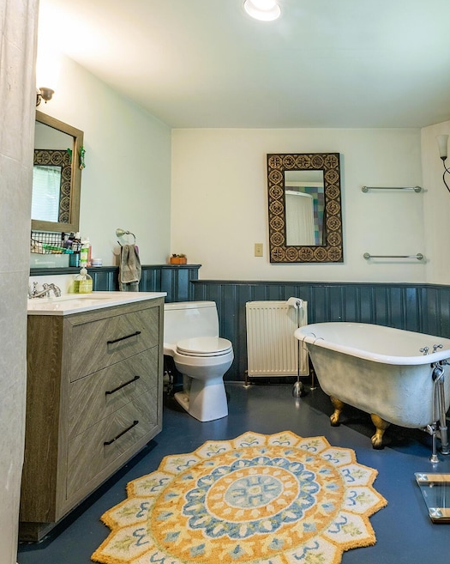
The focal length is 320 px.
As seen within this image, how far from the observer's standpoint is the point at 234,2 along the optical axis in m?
1.61

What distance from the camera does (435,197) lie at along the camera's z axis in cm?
281

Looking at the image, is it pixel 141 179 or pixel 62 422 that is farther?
pixel 141 179

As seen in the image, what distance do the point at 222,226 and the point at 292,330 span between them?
121 cm

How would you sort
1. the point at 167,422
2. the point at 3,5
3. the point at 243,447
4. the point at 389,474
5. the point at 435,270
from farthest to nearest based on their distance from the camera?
the point at 435,270 → the point at 167,422 → the point at 243,447 → the point at 389,474 → the point at 3,5

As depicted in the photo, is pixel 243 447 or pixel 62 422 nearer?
pixel 62 422

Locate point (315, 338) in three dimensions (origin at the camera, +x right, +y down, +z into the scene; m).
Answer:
(0.65, 0.40, 2.22)

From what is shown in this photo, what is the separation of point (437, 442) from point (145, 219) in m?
2.72

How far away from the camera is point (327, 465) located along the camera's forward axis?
5.55 feet

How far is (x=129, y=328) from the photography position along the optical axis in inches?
66.1

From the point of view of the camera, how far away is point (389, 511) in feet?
4.38

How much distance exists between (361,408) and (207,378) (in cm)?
104

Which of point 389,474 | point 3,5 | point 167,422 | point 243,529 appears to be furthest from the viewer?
point 167,422

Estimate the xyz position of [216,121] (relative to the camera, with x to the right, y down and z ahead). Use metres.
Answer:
(-0.07, -1.47, 3.02)

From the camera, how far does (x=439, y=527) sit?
124 centimetres

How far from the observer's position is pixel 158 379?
1929mm

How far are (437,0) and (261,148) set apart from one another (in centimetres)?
174

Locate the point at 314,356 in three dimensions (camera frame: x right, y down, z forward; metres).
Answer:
(0.65, 0.55, 2.27)

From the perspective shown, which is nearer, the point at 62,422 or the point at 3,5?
the point at 3,5

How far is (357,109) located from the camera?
2.66 meters

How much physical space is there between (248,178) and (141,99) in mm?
1107

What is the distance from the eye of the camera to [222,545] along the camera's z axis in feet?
3.90

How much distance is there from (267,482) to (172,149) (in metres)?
2.94
